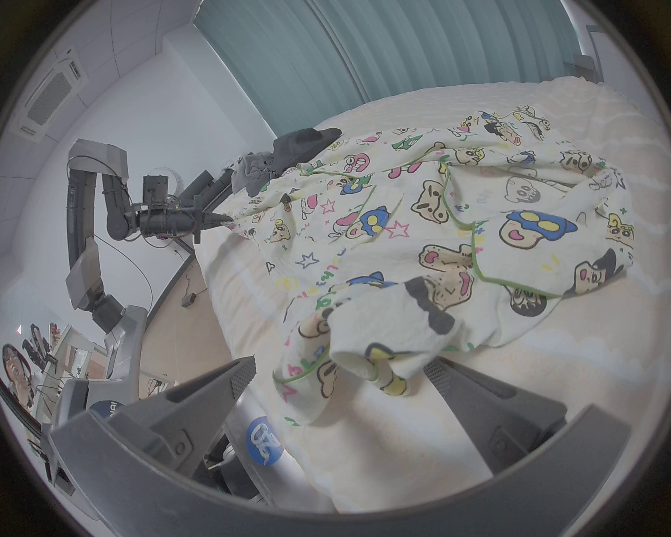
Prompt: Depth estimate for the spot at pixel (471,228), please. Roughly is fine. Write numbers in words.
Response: twelve centimetres

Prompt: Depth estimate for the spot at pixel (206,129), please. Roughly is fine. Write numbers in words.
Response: one hundred sixty-nine centimetres

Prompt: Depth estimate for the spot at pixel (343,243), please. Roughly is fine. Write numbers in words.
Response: nineteen centimetres

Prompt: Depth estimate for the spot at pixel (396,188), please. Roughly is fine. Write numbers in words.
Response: nineteen centimetres

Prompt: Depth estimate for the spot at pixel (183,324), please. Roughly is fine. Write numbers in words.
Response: one hundred twenty-seven centimetres

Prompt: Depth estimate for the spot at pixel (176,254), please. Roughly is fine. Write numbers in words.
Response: two hundred two centimetres

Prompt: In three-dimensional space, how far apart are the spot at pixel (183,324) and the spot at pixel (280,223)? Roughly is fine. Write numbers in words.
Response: one hundred seventy centimetres

